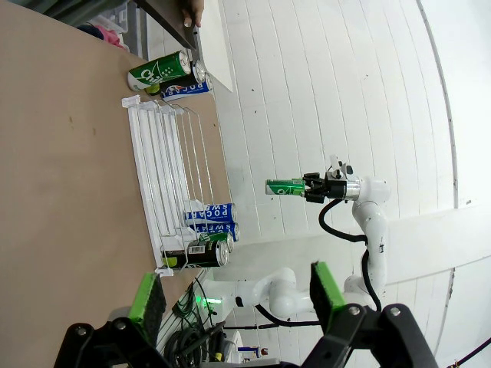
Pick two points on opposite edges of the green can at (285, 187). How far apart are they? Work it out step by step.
Actual size ≈ 12.7 cm
Edges: (265, 187), (304, 187)
Size in the image = 304 − 265 = 39 px
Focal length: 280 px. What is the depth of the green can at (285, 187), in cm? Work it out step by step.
Distance = focal length × actual size / size in the image = 280 × 12.7 / 39 = 91.2 cm
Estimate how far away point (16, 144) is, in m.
0.258
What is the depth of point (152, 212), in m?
0.565
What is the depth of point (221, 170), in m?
1.141
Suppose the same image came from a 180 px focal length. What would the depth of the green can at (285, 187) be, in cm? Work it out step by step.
Distance = focal length × actual size / size in the image = 180 × 12.7 / 39 = 58.6 cm
